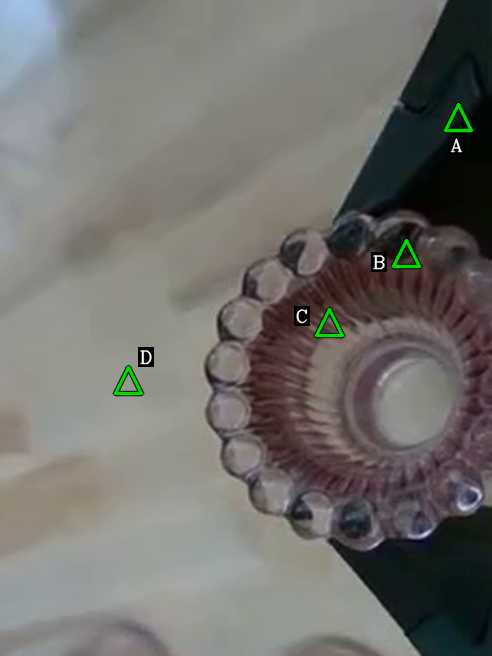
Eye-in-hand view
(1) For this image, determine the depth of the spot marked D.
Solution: 14.3 inches
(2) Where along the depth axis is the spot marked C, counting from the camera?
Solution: 3.4 inches
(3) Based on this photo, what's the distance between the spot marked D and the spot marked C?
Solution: 11.3 inches
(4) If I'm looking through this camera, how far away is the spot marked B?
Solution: 3.3 inches
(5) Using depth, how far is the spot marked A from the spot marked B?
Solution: 0.7 inches
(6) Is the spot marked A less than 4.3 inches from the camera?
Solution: yes
